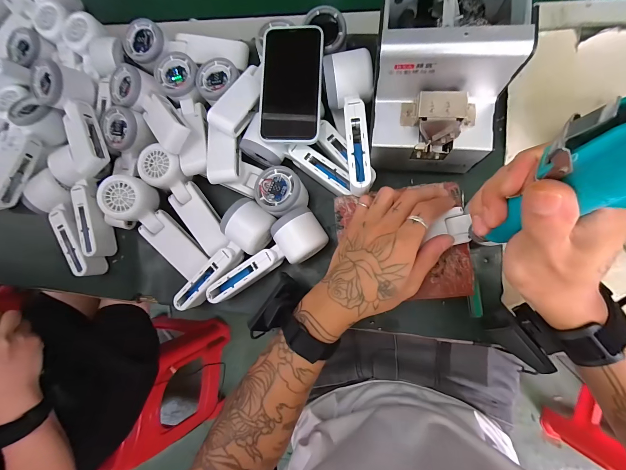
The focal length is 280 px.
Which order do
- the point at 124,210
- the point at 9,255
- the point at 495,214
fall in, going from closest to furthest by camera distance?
the point at 495,214, the point at 124,210, the point at 9,255

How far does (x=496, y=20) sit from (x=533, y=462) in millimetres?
1263

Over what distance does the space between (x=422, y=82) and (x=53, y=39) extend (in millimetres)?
542

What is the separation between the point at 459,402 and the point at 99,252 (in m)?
0.58

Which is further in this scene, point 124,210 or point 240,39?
point 240,39

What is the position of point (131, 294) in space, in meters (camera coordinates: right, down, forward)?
(-0.261, 0.085, 0.405)

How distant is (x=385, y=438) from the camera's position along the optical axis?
0.34 m

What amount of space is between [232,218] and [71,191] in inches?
9.52

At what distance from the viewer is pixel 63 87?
1.227 feet

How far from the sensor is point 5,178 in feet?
1.21

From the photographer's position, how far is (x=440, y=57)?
24.8 cm

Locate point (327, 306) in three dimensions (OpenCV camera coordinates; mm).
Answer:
(14, 72, 286)

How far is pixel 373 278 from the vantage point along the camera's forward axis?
0.886 feet

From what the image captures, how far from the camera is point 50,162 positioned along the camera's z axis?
1.279ft

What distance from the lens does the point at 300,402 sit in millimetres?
298

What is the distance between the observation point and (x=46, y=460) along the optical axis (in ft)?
1.26

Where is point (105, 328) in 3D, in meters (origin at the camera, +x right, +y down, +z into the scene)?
(-0.363, 0.164, 0.495)

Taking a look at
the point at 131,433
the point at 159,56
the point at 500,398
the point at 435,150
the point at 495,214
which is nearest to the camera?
the point at 495,214

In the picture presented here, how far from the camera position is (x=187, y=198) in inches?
14.98

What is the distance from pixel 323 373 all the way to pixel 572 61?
0.57m

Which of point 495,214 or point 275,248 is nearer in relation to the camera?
point 495,214

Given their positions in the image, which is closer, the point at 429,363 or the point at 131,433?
the point at 429,363

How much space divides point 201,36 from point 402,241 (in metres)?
0.41
